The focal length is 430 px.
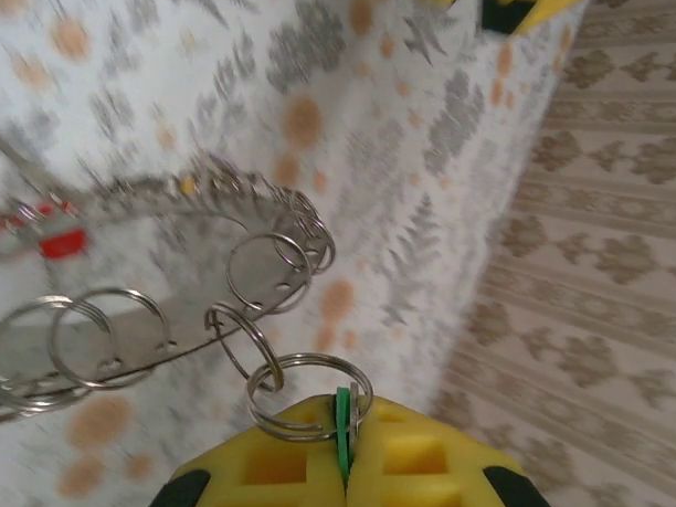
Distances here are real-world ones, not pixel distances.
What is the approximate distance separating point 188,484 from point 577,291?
24.50 inches

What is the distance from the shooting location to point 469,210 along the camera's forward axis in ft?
1.834

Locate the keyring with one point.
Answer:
(244, 334)

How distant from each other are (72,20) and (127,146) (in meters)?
0.069

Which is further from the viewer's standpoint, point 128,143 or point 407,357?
point 407,357

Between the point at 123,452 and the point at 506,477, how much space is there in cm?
32.3

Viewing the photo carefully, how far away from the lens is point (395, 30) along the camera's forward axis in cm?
38.9

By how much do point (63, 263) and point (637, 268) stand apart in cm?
61.7

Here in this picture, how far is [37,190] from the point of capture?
0.233m

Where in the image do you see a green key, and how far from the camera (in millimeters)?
(341,414), 79 millimeters

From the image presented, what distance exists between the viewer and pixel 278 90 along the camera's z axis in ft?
1.057

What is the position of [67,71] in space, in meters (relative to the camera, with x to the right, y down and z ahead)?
(-0.145, -0.098, 0.229)

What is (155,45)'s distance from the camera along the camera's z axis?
0.256 meters

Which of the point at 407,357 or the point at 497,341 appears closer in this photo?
the point at 407,357

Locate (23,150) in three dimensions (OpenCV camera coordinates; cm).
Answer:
(-16.6, -5.4, 22.5)

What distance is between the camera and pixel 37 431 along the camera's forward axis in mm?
263

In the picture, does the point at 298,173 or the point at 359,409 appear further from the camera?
the point at 298,173

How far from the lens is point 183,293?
309 mm

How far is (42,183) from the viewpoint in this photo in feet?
0.769
